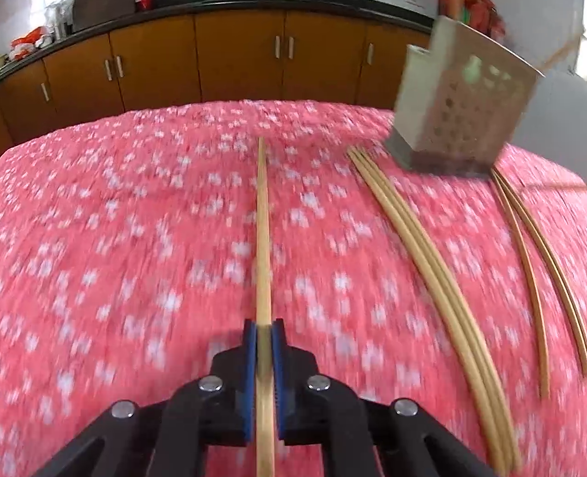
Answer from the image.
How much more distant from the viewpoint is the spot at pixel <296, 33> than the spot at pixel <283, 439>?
About 94.2 cm
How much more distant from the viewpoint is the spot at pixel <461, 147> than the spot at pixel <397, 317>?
About 8.2 cm
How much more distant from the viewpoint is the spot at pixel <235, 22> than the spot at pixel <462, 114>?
About 72.1 cm
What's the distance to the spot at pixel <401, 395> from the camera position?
About 11.0 cm
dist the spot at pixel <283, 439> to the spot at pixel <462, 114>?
About 25.4 cm
